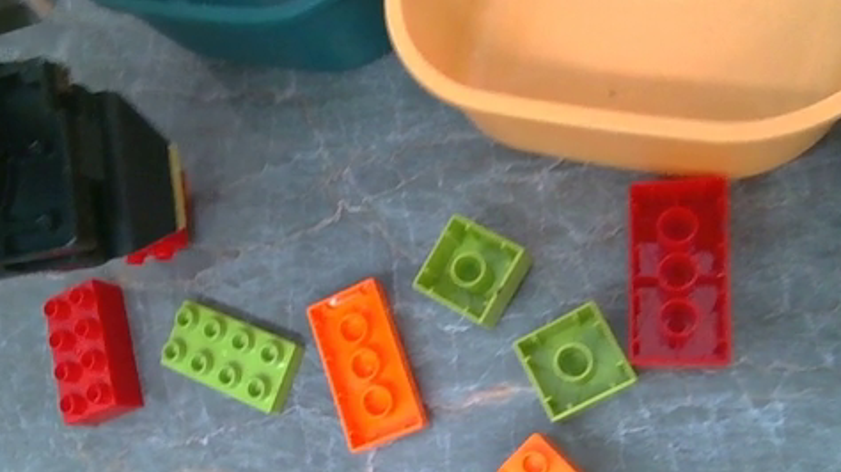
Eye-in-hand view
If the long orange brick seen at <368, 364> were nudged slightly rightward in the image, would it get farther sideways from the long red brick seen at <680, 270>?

no

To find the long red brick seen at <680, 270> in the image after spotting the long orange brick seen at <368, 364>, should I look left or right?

right

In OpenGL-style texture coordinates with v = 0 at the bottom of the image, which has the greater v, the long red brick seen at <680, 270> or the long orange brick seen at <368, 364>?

the long red brick

